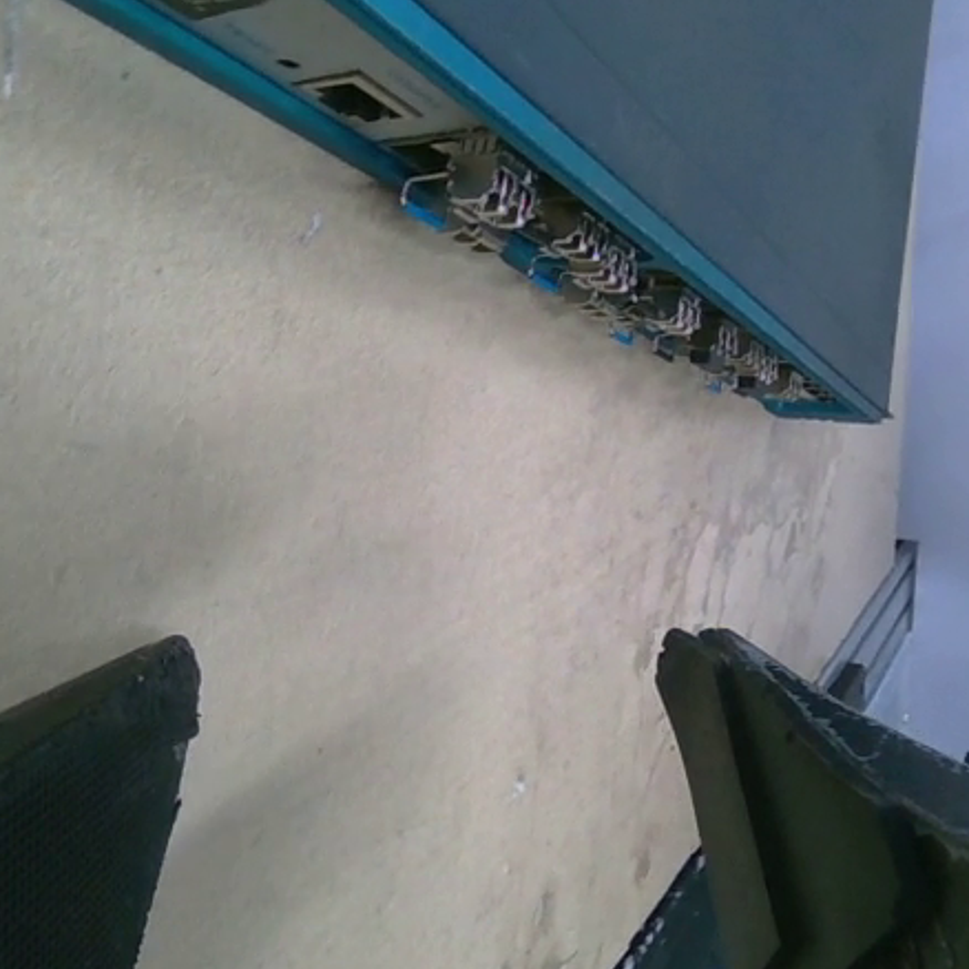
Operator: Relative to where the hand is now, is the switch seen at [700, 107] left or right? Format: JSON
Robot: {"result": "right"}
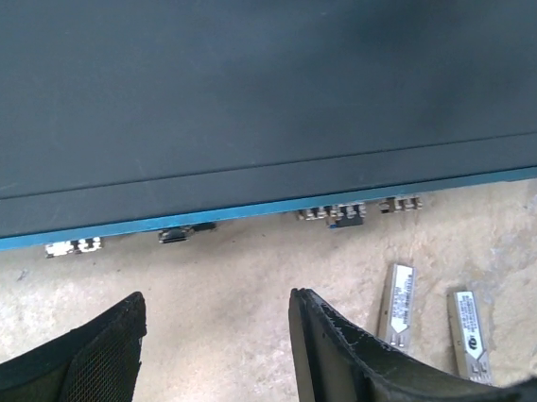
Operator: Relative to where the hand is now, is the small dark plug seen at [177, 233] left or right? Format: JSON
Robot: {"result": "left"}
